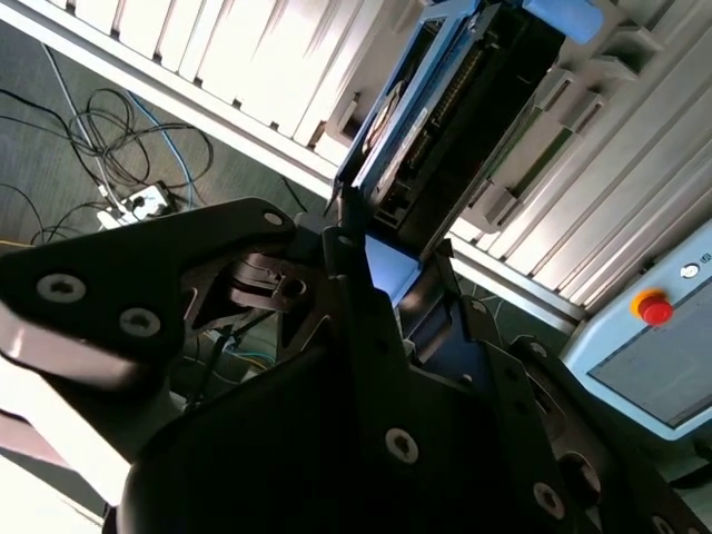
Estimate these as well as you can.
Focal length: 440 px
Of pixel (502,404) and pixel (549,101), pixel (502,404) is higher.
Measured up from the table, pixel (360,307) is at 357 mm.
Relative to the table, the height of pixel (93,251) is 368 mm.
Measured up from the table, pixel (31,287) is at 380 mm.
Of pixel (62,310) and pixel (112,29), pixel (112,29) is lower.
